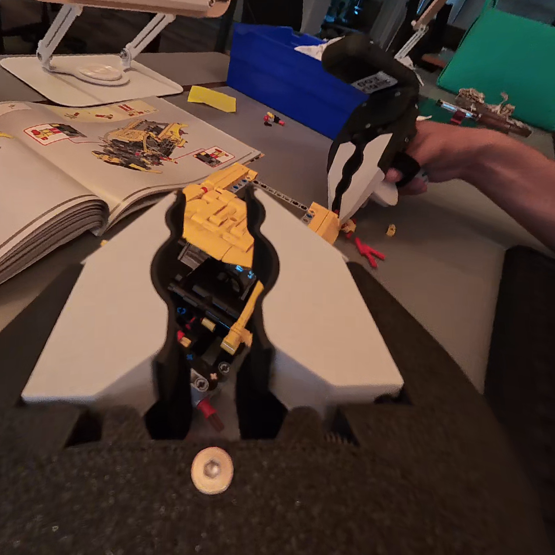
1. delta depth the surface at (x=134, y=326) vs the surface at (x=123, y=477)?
0.9 inches
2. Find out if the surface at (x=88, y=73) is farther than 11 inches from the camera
yes
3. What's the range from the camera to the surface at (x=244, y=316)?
7.5 inches
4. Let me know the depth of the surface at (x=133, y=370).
2.6 inches
